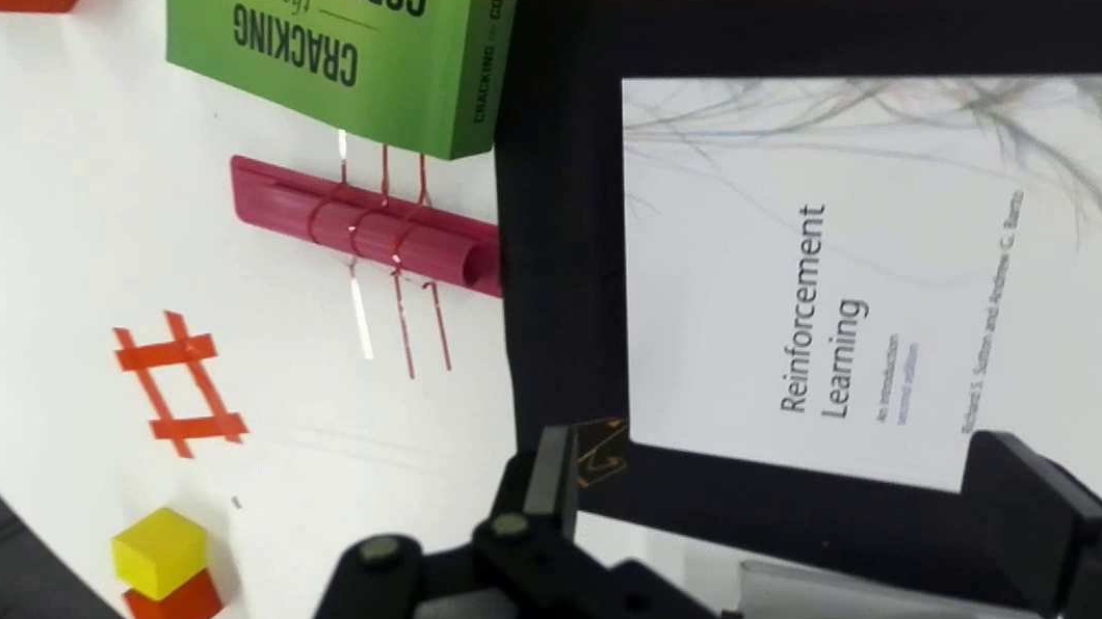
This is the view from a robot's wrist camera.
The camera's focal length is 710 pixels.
1. Would you need to subtract from the green book's x-coordinate to reach the centre's x?
(a) yes (b) no
b
2. If someone blew on the green book from the side facing away from the middle of the photo, which way would it drift in the image, right or left?
(a) right (b) left
a
